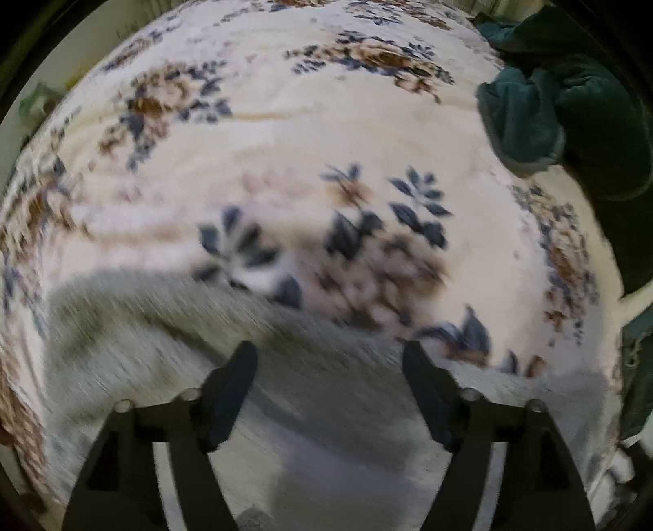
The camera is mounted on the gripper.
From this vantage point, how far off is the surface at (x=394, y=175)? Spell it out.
Eight inches
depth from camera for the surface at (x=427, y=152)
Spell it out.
Eight inches
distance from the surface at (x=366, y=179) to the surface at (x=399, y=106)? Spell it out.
Four inches
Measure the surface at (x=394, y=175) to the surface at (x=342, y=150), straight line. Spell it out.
Two inches
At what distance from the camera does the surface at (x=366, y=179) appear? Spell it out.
Eight inches
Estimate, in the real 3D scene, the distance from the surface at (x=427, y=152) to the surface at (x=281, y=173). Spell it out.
Six inches
